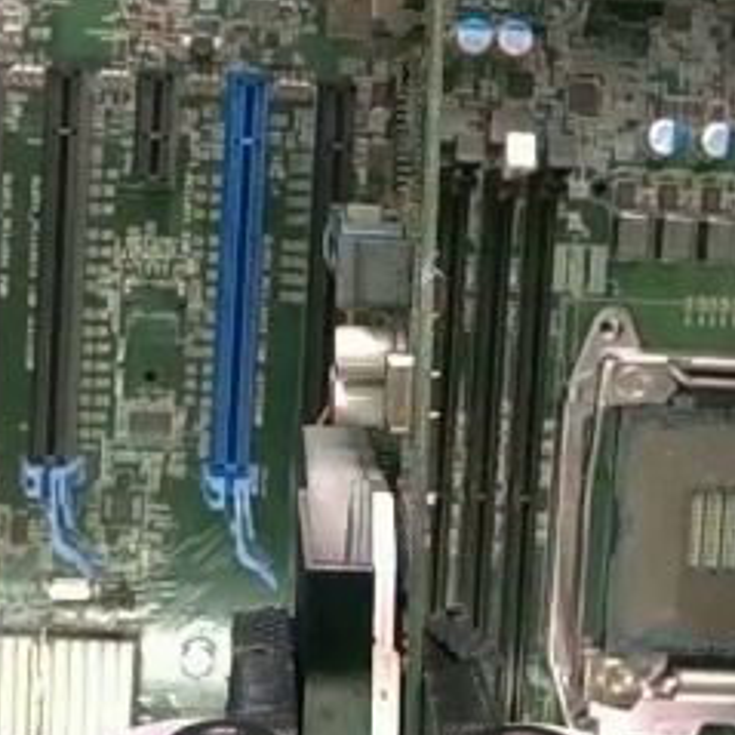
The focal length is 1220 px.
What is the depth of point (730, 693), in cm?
28.4
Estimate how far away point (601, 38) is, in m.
0.282
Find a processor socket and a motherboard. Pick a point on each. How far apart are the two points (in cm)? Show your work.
Processor socket: pixel (718, 595), depth ≈ 28.6 cm
Motherboard: pixel (644, 229), depth ≈ 27.8 cm
Gap in the image plane ≈ 8.9 cm
Depth gap = 28.6 − 27.8 = 0.8 cm
Total distance = √(gap in the image plane² + depth gap²) = √(8.9² + 0.8²) = 8.9 cm
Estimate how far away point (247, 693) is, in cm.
12.6
